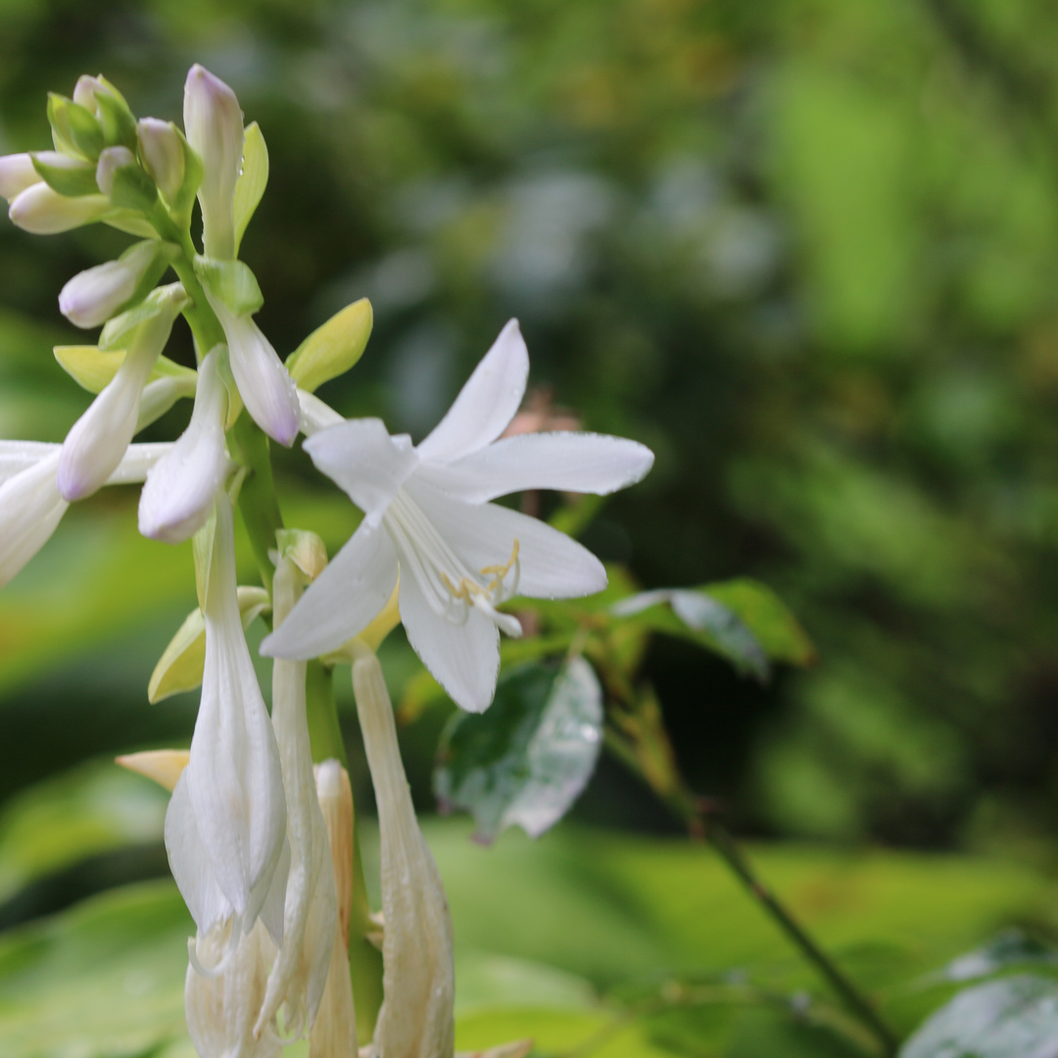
The flower petal at (x=543, y=466) is at a depth of 30.7 cm.
Looking through the camera, the unopened flower bud at (x=216, y=154) is about 32.6 cm away.
In this image, the depth of the white flower tube at (x=301, y=844) is roughly 30.2 cm.
The spot at pixel (x=525, y=794) is at a depth of 35.5 cm.
